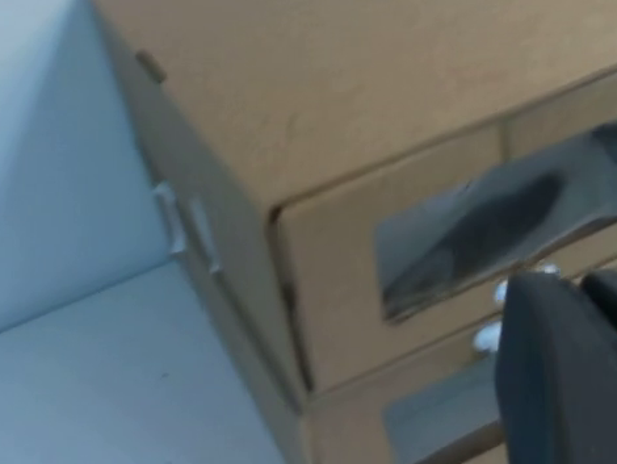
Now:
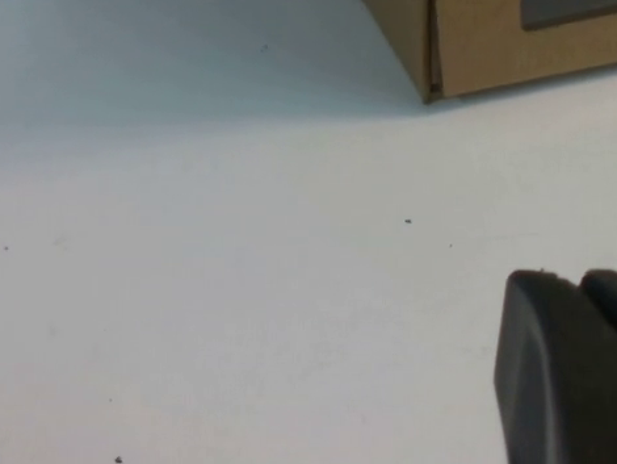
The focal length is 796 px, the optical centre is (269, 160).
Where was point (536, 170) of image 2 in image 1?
out of view
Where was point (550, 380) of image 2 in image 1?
on the gripper
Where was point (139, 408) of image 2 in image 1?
out of view
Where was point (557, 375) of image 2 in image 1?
on the gripper
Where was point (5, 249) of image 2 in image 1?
out of view
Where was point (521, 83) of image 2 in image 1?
out of view
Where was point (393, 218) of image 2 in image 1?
out of view
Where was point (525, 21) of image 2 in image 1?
out of view
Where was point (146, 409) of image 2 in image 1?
out of view
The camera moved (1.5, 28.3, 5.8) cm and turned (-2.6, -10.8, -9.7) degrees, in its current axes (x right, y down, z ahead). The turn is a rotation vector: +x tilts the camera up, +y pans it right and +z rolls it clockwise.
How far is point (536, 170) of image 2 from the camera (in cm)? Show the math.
In image 1: out of view, so can't triangulate
Depth by eye ≈ 41.7 cm
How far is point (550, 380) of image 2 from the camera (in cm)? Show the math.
In image 1: it moves with the camera, so can't triangulate
Depth by eye ≈ 8.8 cm
